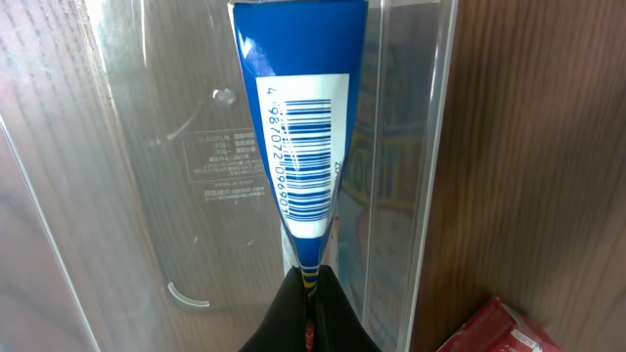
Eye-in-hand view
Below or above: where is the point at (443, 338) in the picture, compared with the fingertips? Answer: The point at (443, 338) appears below the fingertips in the picture.
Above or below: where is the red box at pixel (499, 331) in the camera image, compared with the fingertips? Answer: The red box at pixel (499, 331) appears below the fingertips in the camera image.
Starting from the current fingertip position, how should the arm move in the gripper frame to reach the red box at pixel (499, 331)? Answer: In the end effector's own frame, reaching the red box at pixel (499, 331) takes a move of 15.1 cm right, 14.8 cm down and 10.6 cm forward.
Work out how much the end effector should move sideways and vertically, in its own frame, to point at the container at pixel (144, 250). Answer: The sideways and vertical offset from the gripper's axis to the container at pixel (144, 250) is 10.4 cm left and 5.3 cm down.
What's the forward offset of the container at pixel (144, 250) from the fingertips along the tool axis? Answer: The along-axis distance from the fingertips to the container at pixel (144, 250) works out to 8.6 cm.
